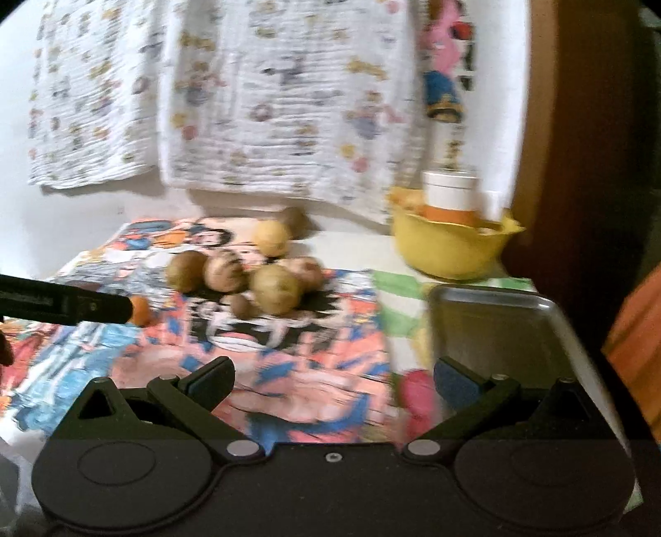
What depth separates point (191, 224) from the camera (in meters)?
0.558

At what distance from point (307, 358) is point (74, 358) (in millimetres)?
260

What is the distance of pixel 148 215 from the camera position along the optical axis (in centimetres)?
57.2

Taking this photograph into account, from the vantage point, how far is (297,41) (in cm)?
38.9

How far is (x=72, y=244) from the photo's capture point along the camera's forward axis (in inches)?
23.87

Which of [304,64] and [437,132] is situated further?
[437,132]

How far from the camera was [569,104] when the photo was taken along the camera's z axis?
0.303 meters

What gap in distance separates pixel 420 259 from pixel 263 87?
1.244 ft

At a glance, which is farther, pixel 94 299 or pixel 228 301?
pixel 228 301

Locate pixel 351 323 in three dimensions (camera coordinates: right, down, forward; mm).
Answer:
(19, 41, 328)

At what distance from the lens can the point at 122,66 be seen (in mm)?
391

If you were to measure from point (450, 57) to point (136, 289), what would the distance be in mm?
622

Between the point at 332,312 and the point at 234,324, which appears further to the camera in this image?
the point at 332,312

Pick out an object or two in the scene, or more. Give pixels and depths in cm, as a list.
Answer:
- glossy yellow plastic bowl [450, 252]: 38.6 cm
- white-and-orange container [450, 198]: 39.0 cm
- flat metal tray [508, 326]: 33.9 cm

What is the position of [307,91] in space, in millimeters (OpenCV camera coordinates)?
(-44, -318, 434)

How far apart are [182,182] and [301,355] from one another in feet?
1.268

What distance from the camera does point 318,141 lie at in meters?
0.476

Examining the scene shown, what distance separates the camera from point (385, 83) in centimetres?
41.0
